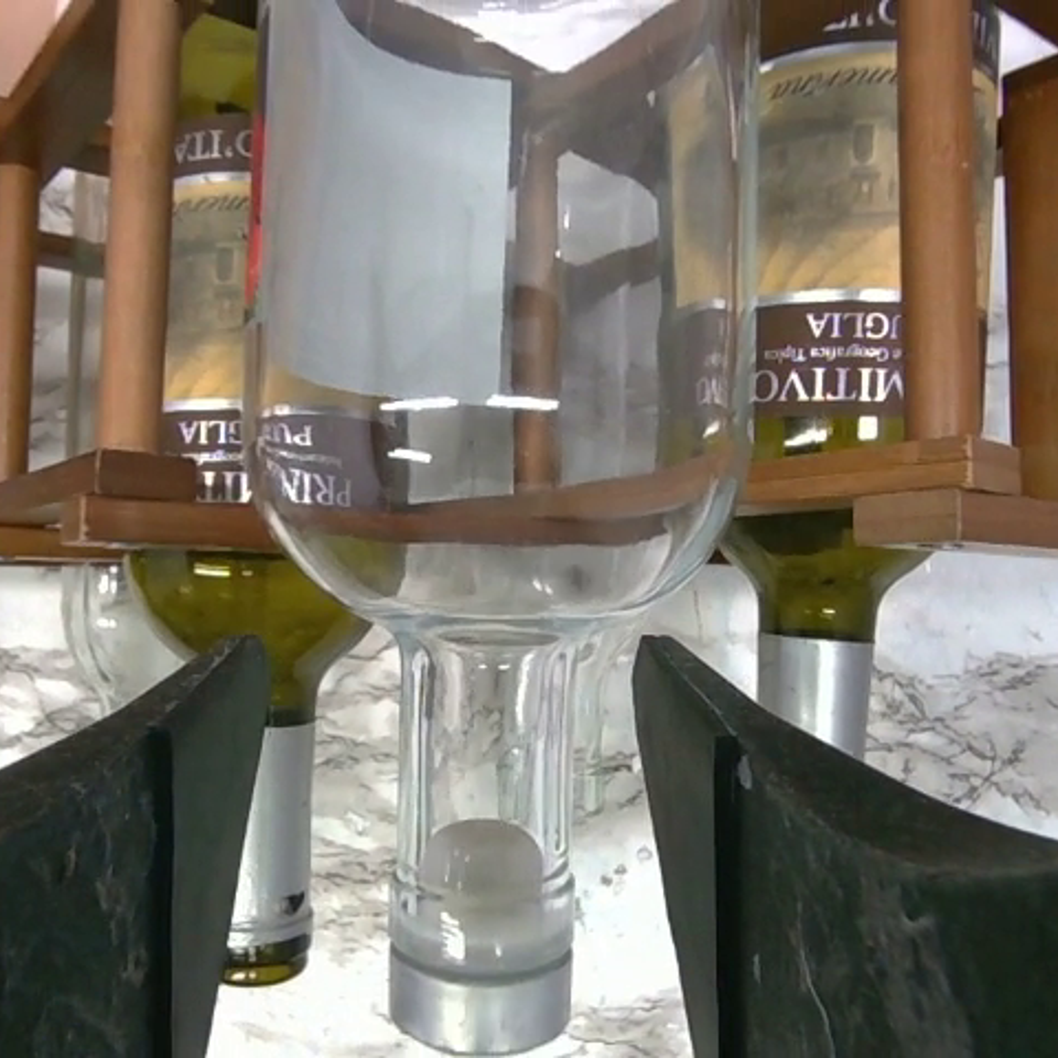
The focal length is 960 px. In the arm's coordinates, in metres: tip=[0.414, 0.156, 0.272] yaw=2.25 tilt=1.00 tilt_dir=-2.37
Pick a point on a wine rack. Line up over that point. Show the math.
Wine rack: at (953, 490)
Spot straight below the gripper: (468, 655)
Error right in the picture ≈ 0.081 m
Error up in the picture ≈ 0.027 m
Picture right, in the arm's axes = (cos(yaw), sin(yaw)) = (cos(2.25), sin(2.25)) = (-0.628, 0.778)
Picture up, in the arm's axes = (-sin(yaw), cos(yaw)) = (-0.778, -0.628)
Move = error right · picture right + error up · picture up = 0.081 · (-0.628, 0.778) + 0.027 · (-0.778, -0.628) = (-0.072, 0.046) m
Goal = tip + move = (0.414, 0.156) + (-0.072, 0.046) = (0.342, 0.202) m
Distance to move = √((-0.072)² + 0.046²) = 0.085 m
Already lined up (within 0.02 m)? 0.085 ≥ 0.02, so no
